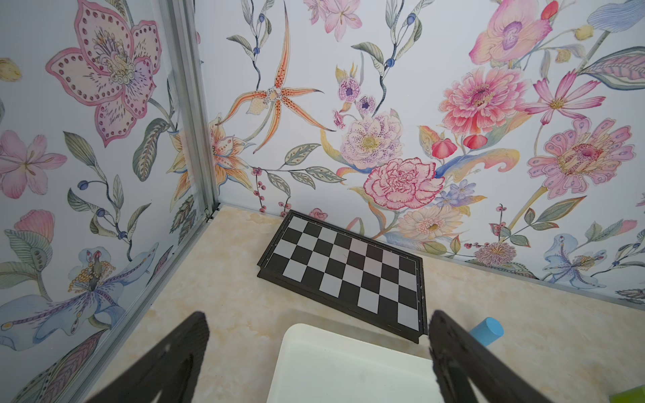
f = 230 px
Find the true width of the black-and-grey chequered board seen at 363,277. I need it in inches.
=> 6.3 inches.
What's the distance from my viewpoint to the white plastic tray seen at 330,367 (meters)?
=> 0.347 meters.
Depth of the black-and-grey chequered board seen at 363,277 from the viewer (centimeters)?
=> 43.6 centimeters.
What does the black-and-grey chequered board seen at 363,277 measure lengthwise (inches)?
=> 12.2 inches.
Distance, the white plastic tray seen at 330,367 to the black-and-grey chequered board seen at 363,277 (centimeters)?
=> 15.0 centimeters.
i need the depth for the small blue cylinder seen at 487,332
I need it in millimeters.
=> 386 millimeters.
